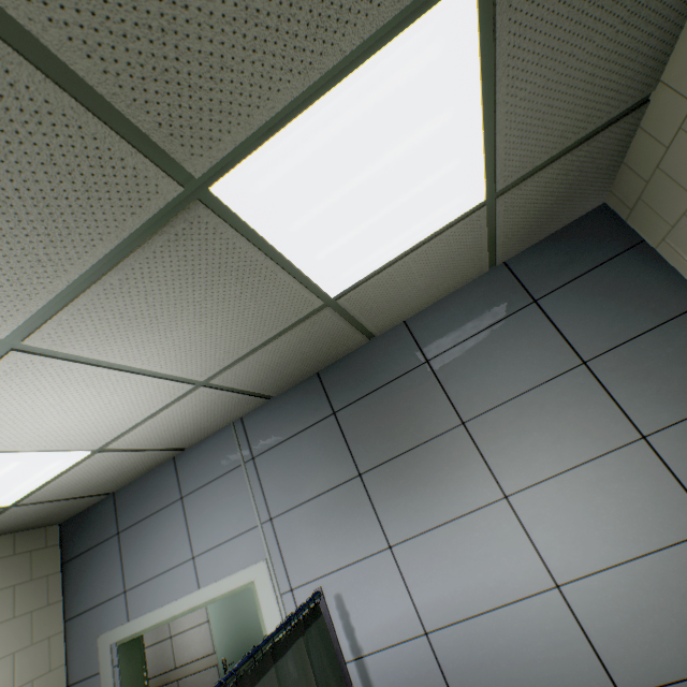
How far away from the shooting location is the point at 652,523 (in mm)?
1803

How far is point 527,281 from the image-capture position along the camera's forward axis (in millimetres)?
2354

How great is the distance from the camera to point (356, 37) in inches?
36.4

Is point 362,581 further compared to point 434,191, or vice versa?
point 362,581

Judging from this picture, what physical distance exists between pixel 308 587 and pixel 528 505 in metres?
1.58

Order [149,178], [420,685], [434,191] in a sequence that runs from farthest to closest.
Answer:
[420,685], [434,191], [149,178]

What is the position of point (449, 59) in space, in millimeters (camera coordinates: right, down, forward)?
(330, -887, 1073)

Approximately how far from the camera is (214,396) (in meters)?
2.45

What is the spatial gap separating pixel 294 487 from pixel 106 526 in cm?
211

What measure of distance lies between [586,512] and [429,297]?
1571mm

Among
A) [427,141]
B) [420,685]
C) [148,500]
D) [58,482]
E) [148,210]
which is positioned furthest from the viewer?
[148,500]

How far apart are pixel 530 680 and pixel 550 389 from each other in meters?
1.57

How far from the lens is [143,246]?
120 centimetres

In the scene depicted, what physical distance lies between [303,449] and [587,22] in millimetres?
2701

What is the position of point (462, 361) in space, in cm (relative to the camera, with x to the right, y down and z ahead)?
(83, 12, 239)

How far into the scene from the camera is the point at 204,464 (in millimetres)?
3029

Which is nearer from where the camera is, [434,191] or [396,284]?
[434,191]

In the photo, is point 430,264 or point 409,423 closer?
point 430,264

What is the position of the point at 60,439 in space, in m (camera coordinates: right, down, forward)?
(-1.73, 0.59, 2.11)

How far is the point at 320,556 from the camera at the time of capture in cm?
243

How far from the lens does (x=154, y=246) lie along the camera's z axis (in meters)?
1.22

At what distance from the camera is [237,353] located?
2.07 m

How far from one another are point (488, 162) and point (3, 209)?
5.77 feet
